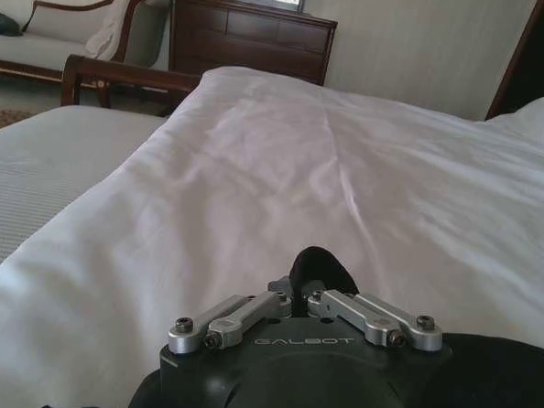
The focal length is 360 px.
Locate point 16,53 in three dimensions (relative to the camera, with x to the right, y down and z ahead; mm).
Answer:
(-1688, -993, 2371)

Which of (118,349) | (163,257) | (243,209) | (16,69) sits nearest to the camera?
(118,349)

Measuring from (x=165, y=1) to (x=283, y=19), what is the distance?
31.66 inches

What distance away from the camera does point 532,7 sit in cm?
282.6

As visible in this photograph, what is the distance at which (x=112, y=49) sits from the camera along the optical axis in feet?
7.69

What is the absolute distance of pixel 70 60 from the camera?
1.24 m

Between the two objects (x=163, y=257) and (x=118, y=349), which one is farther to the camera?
(x=163, y=257)

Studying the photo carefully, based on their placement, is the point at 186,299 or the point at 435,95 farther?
the point at 435,95

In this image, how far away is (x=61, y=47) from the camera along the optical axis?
2471mm

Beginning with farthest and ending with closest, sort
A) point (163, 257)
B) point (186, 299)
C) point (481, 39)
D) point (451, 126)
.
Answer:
point (481, 39) > point (451, 126) > point (163, 257) > point (186, 299)

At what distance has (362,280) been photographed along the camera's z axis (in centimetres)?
28.7

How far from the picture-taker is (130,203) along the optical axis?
0.35m

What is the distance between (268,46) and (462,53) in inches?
65.69

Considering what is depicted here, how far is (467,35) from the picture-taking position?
114.99 inches

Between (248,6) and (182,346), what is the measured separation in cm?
271.7

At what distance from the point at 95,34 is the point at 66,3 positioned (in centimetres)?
33.8

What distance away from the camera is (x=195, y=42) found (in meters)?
2.56

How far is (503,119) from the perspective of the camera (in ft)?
4.35

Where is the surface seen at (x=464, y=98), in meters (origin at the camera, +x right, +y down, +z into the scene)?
(1.693, -0.929, 3.143)

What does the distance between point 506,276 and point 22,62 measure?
9.706ft

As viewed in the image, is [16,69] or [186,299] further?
[16,69]

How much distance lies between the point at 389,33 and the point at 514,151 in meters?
2.51

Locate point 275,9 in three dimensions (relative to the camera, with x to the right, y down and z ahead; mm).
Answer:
(22, -1347, 2487)
